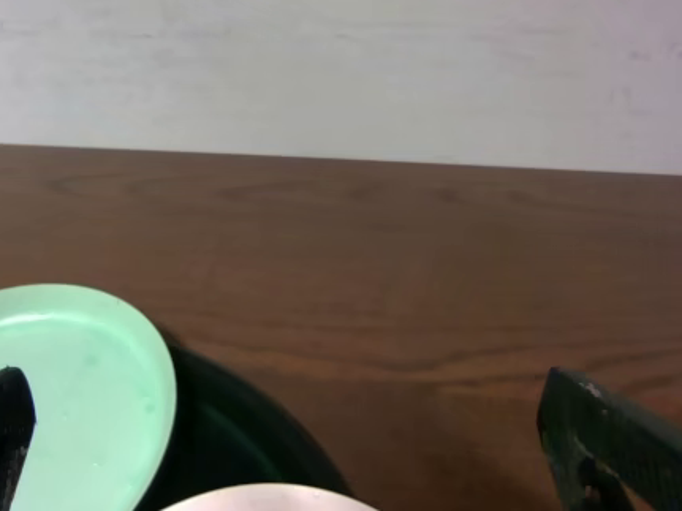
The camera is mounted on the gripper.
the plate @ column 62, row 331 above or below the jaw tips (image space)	Above.
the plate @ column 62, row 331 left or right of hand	Left.
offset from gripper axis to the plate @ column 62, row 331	Left: 0.134 m; down: 0.121 m.
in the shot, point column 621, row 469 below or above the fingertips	Below.
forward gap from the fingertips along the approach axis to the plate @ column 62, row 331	0.188 m.
